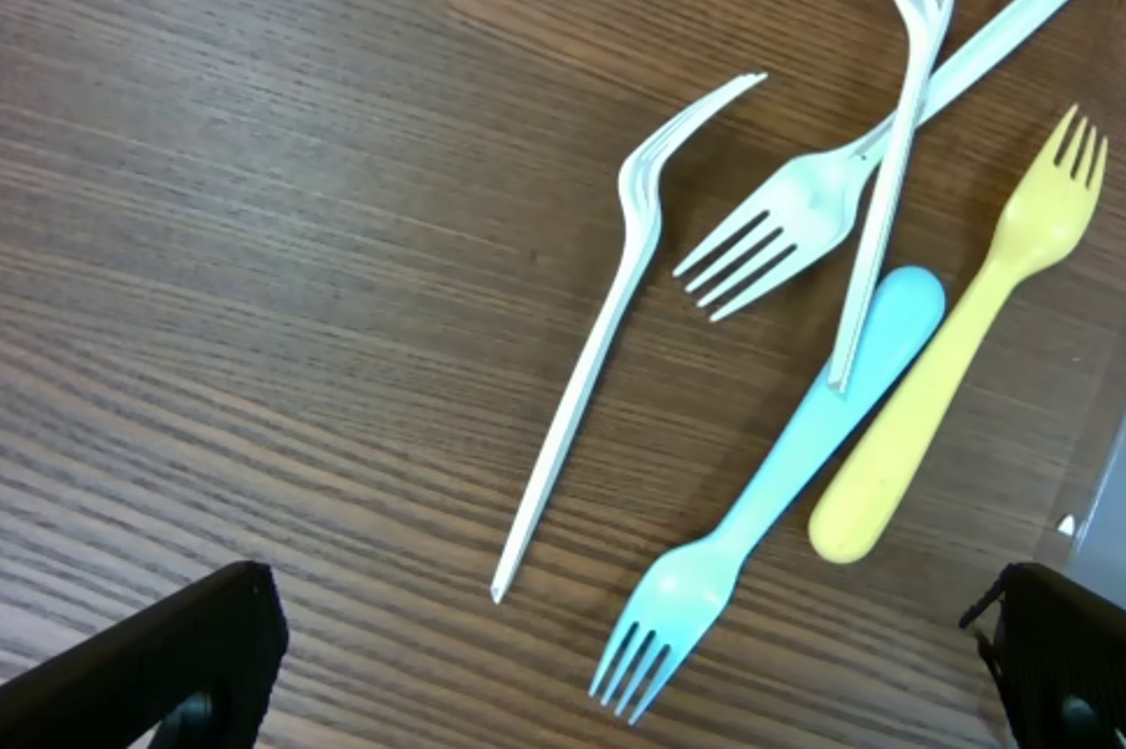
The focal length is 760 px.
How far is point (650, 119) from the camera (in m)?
0.22
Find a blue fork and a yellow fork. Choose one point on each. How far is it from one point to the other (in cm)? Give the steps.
Blue fork: pixel (771, 494), depth ≈ 22.2 cm
Yellow fork: pixel (968, 354), depth ≈ 23.0 cm
Gap across the image ≈ 7.4 cm
Depth gap = 23.0 − 22.2 = 0.8 cm
Straight-line distance = √(gap across the image² + depth gap²) = √(7.4² + 0.8²) = 7.4 cm
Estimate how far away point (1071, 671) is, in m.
0.08
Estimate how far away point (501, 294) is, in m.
0.22
